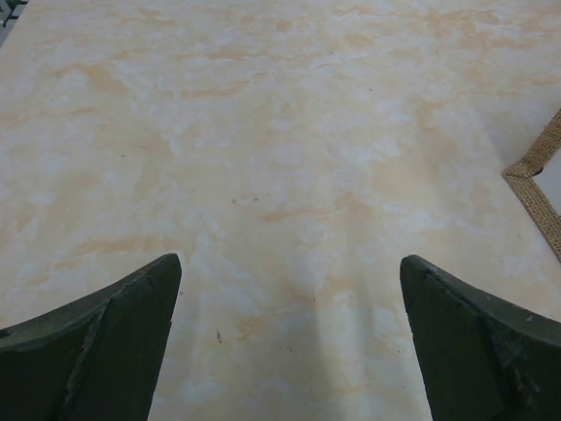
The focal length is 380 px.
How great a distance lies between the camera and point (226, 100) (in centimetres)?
30.7

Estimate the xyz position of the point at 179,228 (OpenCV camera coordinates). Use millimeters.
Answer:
(-64, 12, 240)

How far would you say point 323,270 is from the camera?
0.728 feet

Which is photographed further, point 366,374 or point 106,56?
point 106,56

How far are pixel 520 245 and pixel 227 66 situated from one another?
0.867ft

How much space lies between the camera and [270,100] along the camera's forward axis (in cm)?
30.6

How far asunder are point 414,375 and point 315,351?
0.051 metres

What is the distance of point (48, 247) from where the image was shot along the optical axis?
234 mm

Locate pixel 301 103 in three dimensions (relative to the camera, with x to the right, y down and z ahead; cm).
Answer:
(1.7, -8.5, 30.4)

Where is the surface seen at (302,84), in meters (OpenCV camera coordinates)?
(0.019, -0.105, 0.318)

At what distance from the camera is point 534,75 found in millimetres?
323

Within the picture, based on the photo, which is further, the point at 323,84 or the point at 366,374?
the point at 323,84

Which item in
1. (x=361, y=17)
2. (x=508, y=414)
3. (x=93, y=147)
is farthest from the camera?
(x=361, y=17)

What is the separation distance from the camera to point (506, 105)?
0.987 ft

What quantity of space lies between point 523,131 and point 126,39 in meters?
0.351

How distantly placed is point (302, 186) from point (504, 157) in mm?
149

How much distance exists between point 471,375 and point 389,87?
27.1cm

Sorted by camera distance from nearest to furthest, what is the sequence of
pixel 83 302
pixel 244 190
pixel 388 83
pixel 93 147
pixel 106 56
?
pixel 83 302, pixel 244 190, pixel 93 147, pixel 388 83, pixel 106 56

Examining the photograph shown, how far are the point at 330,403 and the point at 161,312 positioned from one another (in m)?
0.100

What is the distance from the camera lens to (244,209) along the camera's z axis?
0.247 metres

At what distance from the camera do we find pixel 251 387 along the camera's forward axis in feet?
0.613

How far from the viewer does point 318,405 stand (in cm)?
18.1

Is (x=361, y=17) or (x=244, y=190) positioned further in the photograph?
(x=361, y=17)
